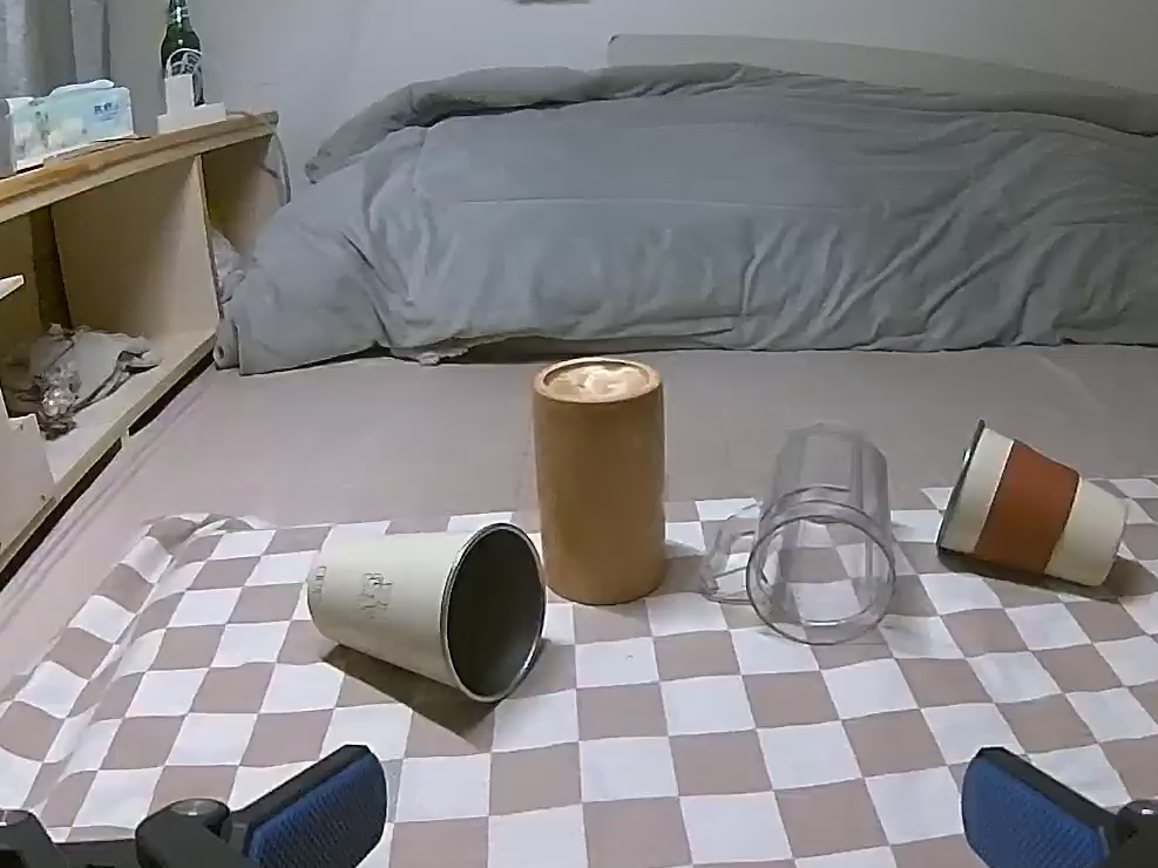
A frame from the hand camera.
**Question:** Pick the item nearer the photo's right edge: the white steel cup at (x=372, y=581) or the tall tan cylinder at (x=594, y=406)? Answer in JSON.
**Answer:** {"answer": "the tall tan cylinder"}

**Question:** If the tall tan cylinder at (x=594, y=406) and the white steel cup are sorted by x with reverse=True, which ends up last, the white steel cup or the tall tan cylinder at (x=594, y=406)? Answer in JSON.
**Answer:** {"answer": "the white steel cup"}

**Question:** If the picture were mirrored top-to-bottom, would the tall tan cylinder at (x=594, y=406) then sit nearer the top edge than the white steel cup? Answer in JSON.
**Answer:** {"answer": "no"}

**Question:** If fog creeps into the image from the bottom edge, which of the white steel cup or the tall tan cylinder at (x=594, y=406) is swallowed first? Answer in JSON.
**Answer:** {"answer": "the white steel cup"}

